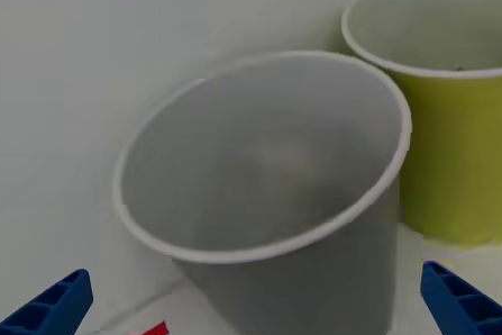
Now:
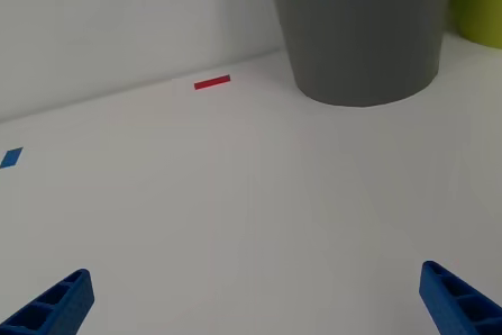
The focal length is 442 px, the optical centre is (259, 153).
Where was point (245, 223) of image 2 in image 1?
out of view
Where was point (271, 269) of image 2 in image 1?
out of view
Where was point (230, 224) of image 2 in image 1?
out of view
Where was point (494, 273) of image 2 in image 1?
out of view
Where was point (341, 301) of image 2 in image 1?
out of view
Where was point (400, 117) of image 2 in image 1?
out of view
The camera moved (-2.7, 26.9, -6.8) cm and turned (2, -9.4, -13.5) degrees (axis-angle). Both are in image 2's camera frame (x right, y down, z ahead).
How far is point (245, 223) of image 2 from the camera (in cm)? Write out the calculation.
In image 1: out of view, so can't triangulate
Estimated depth ≈ 33.8 cm
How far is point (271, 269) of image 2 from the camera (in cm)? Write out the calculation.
In image 1: out of view, so can't triangulate
Estimated depth ≈ 29.8 cm
